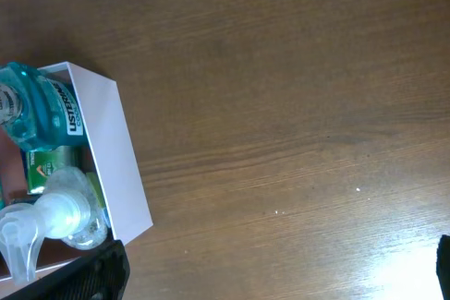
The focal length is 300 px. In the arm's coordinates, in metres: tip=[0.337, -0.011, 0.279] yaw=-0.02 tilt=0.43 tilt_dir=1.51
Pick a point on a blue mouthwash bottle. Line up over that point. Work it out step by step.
Blue mouthwash bottle: pixel (28, 102)
Where the gripper would land: (267, 176)
Error right in the picture ≈ -0.198 m
Error up in the picture ≈ 0.072 m
Picture right, in the arm's axes = (cos(yaw), sin(yaw)) = (cos(-0.02), sin(-0.02)) = (1.000, -0.020)
Picture up, in the arm's axes = (-sin(yaw), cos(yaw)) = (0.020, 1.000)
Move = error right × picture right + error up × picture up = -0.198 × (1.000, -0.020) + 0.072 × (0.020, 1.000) = (-0.197, 0.076) m
Goal = tip + move = (0.337, -0.011) + (-0.197, 0.076) = (0.140, 0.065) m
Distance to move = √((-0.197)² + 0.076²) = 0.211 m
Lined up already (within 0.02 m)? 0.211 ≥ 0.02, so no
